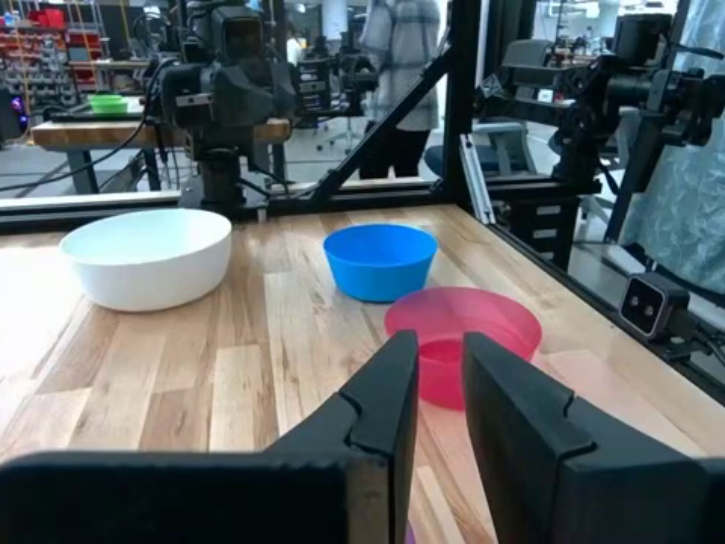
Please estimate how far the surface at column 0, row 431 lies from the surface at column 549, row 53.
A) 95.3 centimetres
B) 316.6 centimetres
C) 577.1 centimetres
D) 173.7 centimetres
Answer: A
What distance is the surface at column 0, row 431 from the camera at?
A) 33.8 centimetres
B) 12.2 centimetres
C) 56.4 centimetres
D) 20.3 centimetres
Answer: A
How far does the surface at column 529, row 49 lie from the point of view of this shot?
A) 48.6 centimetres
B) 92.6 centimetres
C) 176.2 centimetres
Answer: B
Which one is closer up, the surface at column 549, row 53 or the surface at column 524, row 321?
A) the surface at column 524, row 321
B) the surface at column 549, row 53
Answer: A
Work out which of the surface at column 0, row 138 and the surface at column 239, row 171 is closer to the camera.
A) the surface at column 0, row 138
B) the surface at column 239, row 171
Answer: B
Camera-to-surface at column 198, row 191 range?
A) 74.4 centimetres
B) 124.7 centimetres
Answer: A
